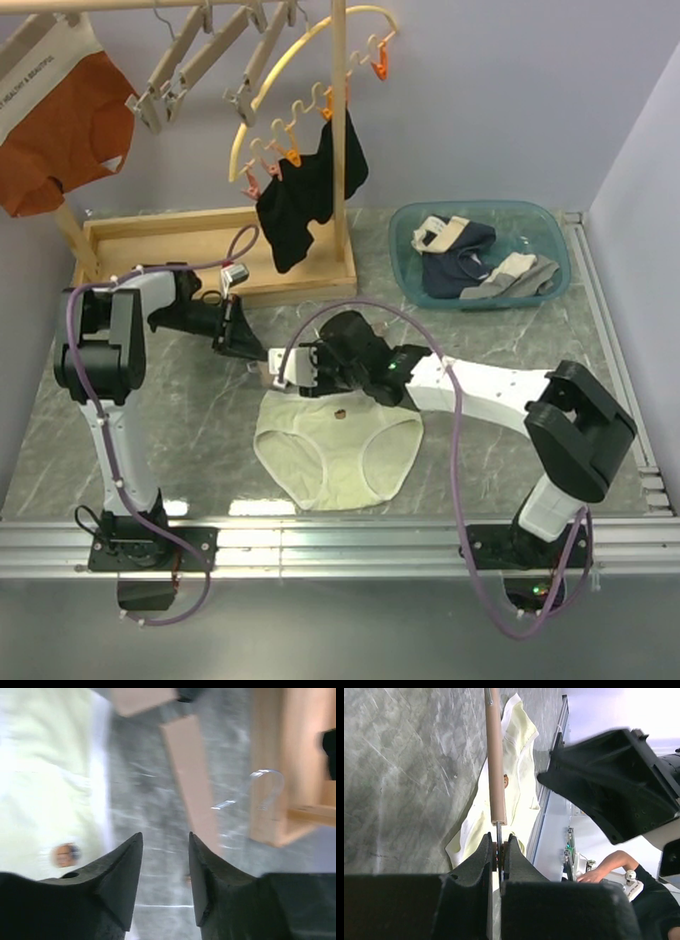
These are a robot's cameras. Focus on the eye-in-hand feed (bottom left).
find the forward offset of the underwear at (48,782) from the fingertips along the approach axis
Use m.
0.046 metres more.
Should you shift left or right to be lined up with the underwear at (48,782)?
Left.
